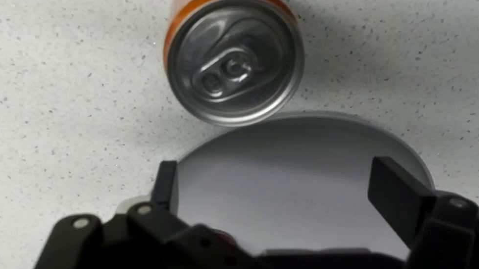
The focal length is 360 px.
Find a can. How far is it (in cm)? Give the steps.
Position in the image: (233, 42)
Opposite edges: (164, 43), (302, 43)
Apparent size = 302 - 164 = 138 px
Actual size ~ 5.2 cm
Distance from the camera = focal length * actual size / apparent size = 360 * 5.2 / 138 = 13.6 cm
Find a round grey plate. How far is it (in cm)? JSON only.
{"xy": [274, 179], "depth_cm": 30.1}
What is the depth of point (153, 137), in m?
0.278
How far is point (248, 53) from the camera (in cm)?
13.7
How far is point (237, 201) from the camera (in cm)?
31.4
